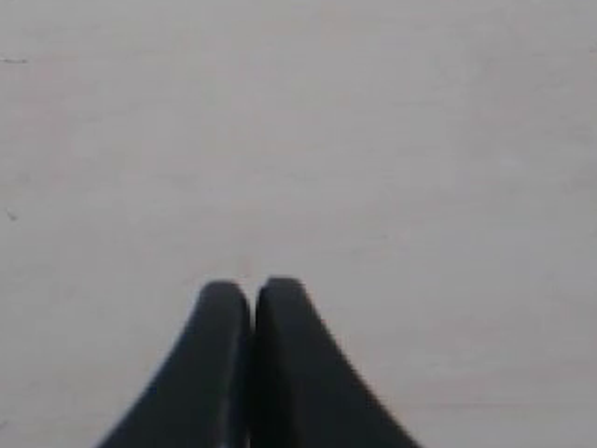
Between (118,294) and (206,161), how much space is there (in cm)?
7.5

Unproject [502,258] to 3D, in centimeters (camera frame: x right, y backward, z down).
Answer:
(7.3, -33.7, 1.2)

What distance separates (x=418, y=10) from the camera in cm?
45.5

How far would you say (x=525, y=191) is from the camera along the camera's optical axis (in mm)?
360

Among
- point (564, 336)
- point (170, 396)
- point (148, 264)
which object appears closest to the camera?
point (170, 396)

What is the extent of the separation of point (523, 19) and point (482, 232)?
14.6 centimetres

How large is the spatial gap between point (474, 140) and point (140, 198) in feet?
0.46

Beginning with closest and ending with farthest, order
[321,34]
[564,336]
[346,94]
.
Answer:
[564,336], [346,94], [321,34]

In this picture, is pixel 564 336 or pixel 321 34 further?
pixel 321 34

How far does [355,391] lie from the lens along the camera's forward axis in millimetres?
93

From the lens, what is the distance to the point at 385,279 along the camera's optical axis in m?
0.34

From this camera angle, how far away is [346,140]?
15.31 inches

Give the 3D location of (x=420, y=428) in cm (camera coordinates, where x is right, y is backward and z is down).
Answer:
(3.7, -29.3, 6.1)

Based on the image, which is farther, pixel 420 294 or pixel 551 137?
pixel 551 137

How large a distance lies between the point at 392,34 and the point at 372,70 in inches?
1.21

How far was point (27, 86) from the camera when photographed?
436mm

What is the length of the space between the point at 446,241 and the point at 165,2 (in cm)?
22.4

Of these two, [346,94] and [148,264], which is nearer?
[148,264]

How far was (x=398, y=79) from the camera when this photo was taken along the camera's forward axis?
1.365 ft

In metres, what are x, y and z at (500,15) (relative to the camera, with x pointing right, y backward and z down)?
(0.099, -0.445, -0.101)

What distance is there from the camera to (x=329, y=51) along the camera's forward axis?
1.434 feet

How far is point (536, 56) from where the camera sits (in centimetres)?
42.0

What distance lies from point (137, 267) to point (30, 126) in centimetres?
10.9
